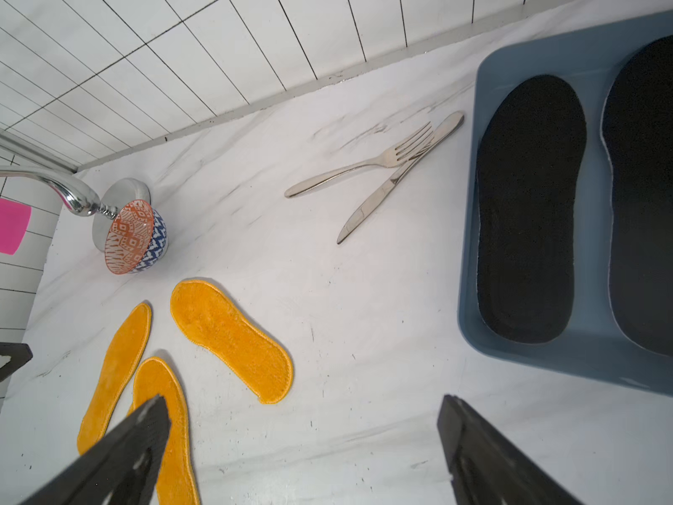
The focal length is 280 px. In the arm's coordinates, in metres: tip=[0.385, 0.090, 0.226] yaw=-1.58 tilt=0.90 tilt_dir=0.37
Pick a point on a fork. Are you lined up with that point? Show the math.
Fork: pixel (396, 155)
Going straight down, the gripper lands at: (398, 382)
Gap right in the picture ≈ 0.024 m
Gap up in the picture ≈ 0.234 m
Picture right, in the arm's axes = (cos(yaw), sin(yaw)) = (cos(-1.58), sin(-1.58)) = (-0.009, -1.000)
Picture up, in the arm's axes = (-sin(yaw), cos(yaw)) = (1.000, -0.009)
Move = gap right · picture right + gap up · picture up = 0.024 · (-0.009, -1.000) + 0.234 · (1.000, -0.009) = (0.234, -0.026) m
New position = tip + move = (0.385, 0.090) + (0.234, -0.026) = (0.619, 0.064) m
Distance to move = √(0.234² + (-0.026)²) = 0.235 m
Lined up (within 0.02 m)? 0.235 ≥ 0.02, so no
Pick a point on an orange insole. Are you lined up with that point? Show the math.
Orange insole: pixel (207, 316)
Going straight down, the gripper lands at: (398, 382)
Gap right in the picture ≈ -0.249 m
Gap up in the picture ≈ 0.074 m
Picture right, in the arm's axes = (cos(yaw), sin(yaw)) = (cos(-1.58), sin(-1.58)) = (-0.009, -1.000)
Picture up, in the arm's axes = (-sin(yaw), cos(yaw)) = (1.000, -0.009)
Move = gap right · picture right + gap up · picture up = -0.249 · (-0.009, -1.000) + 0.074 · (1.000, -0.009) = (0.076, 0.248) m
New position = tip + move = (0.385, 0.090) + (0.076, 0.248) = (0.461, 0.338) m
Distance to move = √(0.076² + 0.248²) = 0.259 m
Lined up (within 0.02 m)? 0.259 ≥ 0.02, so no
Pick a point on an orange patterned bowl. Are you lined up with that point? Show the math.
Orange patterned bowl: pixel (149, 234)
Going straight down, the gripper lands at: (398, 382)
Gap right in the picture ≈ -0.340 m
Gap up in the picture ≈ 0.189 m
Picture right, in the arm's axes = (cos(yaw), sin(yaw)) = (cos(-1.58), sin(-1.58)) = (-0.009, -1.000)
Picture up, in the arm's axes = (-sin(yaw), cos(yaw)) = (1.000, -0.009)
Move = gap right · picture right + gap up · picture up = -0.340 · (-0.009, -1.000) + 0.189 · (1.000, -0.009) = (0.192, 0.338) m
New position = tip + move = (0.385, 0.090) + (0.192, 0.338) = (0.577, 0.428) m
Distance to move = √(0.192² + 0.338²) = 0.389 m
Lined up (within 0.02 m)? 0.389 ≥ 0.02, so no
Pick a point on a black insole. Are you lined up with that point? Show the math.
Black insole: pixel (533, 141)
Going straight down, the gripper lands at: (398, 382)
Gap right in the picture ≈ 0.147 m
Gap up in the picture ≈ 0.200 m
Picture right, in the arm's axes = (cos(yaw), sin(yaw)) = (cos(-1.58), sin(-1.58)) = (-0.009, -1.000)
Picture up, in the arm's axes = (-sin(yaw), cos(yaw)) = (1.000, -0.009)
Move = gap right · picture right + gap up · picture up = 0.147 · (-0.009, -1.000) + 0.200 · (1.000, -0.009) = (0.199, -0.149) m
New position = tip + move = (0.385, 0.090) + (0.199, -0.149) = (0.584, -0.059) m
Distance to move = √(0.199² + (-0.149)²) = 0.249 m
Lined up (within 0.02 m)? 0.249 ≥ 0.02, so no
